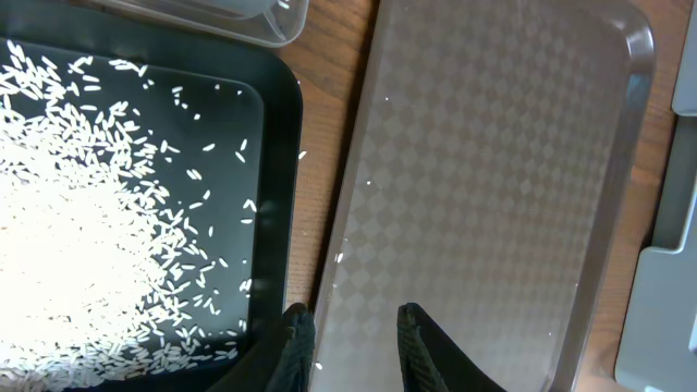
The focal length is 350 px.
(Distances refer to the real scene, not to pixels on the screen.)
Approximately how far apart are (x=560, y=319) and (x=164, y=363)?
0.352m

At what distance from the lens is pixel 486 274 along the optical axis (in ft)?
0.978

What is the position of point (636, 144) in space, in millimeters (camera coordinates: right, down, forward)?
(282, -52, 346)

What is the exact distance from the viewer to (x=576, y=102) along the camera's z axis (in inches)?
12.51

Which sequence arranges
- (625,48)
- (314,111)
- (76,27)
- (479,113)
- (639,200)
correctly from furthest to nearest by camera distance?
(639,200) → (625,48) → (479,113) → (314,111) → (76,27)

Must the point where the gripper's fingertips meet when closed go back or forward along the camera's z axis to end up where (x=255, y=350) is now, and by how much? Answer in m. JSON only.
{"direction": "back", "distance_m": 0.028}

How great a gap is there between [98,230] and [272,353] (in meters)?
0.155

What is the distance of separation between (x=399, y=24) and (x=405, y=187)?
0.357 ft

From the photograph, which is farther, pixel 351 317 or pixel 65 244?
pixel 351 317

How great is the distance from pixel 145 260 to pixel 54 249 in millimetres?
39

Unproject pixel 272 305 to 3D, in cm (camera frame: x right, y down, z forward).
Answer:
(-4.3, 6.0, 19.5)

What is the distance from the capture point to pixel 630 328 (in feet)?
1.330

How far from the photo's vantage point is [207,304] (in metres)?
0.203

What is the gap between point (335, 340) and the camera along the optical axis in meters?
0.244

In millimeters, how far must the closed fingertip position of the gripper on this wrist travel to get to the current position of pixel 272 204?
116

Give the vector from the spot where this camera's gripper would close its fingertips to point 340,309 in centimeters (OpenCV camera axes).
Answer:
(-0.7, 4.4, 14.7)

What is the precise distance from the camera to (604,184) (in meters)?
0.351

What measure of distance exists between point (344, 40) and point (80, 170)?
16.0 cm

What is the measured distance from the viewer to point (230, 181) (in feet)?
0.655

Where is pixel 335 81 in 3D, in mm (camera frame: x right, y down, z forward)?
(-10, -72, 221)

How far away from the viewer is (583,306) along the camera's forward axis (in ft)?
1.160

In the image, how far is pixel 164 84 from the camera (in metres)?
0.179

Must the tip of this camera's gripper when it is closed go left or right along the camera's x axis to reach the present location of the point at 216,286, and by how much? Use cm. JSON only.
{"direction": "left", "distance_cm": 7.7}

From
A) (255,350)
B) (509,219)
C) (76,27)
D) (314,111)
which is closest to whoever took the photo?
(255,350)

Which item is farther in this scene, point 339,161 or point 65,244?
point 339,161

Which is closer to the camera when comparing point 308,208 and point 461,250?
point 308,208

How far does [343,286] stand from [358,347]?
0.164 ft
